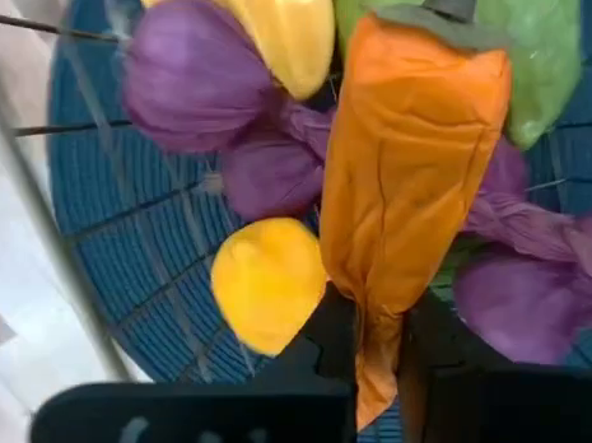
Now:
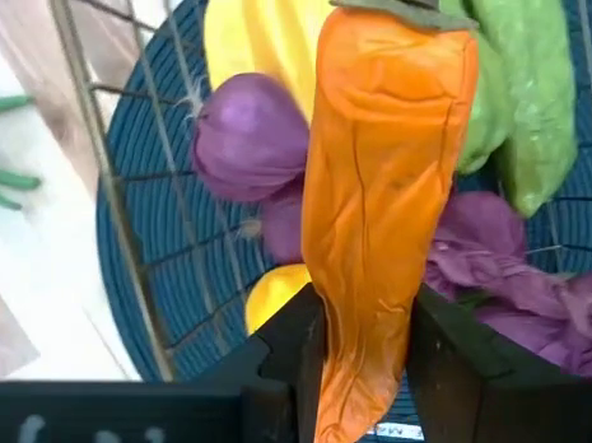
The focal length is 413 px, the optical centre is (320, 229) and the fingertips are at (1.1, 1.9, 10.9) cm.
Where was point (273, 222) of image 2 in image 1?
[232, 172]
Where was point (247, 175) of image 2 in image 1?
[193, 119]
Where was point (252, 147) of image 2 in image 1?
[194, 85]
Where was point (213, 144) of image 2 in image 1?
[145, 85]
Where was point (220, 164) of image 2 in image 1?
[159, 110]
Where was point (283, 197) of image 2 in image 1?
[243, 143]
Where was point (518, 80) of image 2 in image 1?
out of view
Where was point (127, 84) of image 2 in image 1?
[60, 25]
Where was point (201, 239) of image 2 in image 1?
[148, 199]
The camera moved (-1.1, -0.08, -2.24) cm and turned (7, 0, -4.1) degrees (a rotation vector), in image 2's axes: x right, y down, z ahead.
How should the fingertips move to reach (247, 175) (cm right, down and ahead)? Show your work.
Same point in image 1: (193, 119)
Lens distortion: small
With the camera's turn undone = (193, 119) rotated by (-7, 0, 4.1) degrees = (202, 163)
Shift in x = 202 - 247 = -45 px
Pixels from centre = 202 - 320 = -118 px
Depth = (focal length · move right - pixels from centre · move ahead) / shift = (413 · (-1.1) - (-118) · (-2.24)) / (-45) = (-454.3 - 264.32) / (-45) = -718.62 / (-45) = 16.0 cm
Right of the camera = (x - centre x) · depth / focal length = (247 - 320) · 16.0 / 413 = -2.8 cm
Down from the camera = (y - centre y) · depth / focal length = (175 - 229) · 16.0 / 413 = -2.1 cm
Offset = (right, down, depth) - fingertips = (-2.8, -2.1, 16.0) - (1.1, 1.9, 10.9) = (-3.9, -4.0, 5.1) cm
Between the fingers? no
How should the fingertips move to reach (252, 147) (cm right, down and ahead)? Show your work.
Same point in image 1: (194, 85)
Lens distortion: small
With the camera's turn undone = (194, 85) rotated by (-7, 0, 4.1) degrees = (207, 131)
Shift in x = 207 - 252 = -45 px
Pixels from centre = 207 - 320 = -113 px
Depth = (focal length · move right - pixels from centre · move ahead) / shift = (413 · (-1.1) - (-113) · (-2.24)) / (-45) = (-454.3 - 253.12) / (-45) = -707.42 / (-45) = 15.7 cm
Right of the camera = (x - centre x) · depth / focal length = (252 - 320) · 15.7 / 413 = -2.6 cm
Down from the camera = (y - centre y) · depth / focal length = (147 - 229) · 15.7 / 413 = -3.1 cm
Offset = (right, down, depth) - fingertips = (-2.6, -3.1, 15.7) - (1.1, 1.9, 10.9) = (-3.7, -5.0, 4.8) cm
Between the fingers? no
